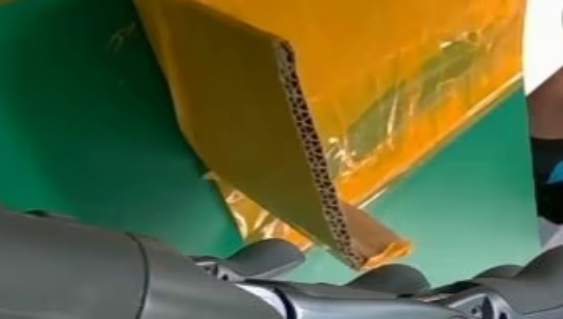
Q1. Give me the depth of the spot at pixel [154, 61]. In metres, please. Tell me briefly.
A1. Close to 0.324 m.

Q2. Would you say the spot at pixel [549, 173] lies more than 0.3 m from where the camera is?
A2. Yep

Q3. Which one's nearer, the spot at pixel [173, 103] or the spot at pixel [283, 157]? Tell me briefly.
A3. Should be the spot at pixel [283, 157].

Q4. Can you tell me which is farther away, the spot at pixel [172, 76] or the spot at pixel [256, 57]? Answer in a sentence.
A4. The spot at pixel [172, 76] is further away.

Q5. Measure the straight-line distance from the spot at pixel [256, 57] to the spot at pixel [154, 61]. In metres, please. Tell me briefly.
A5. Around 0.088 m, point to point.

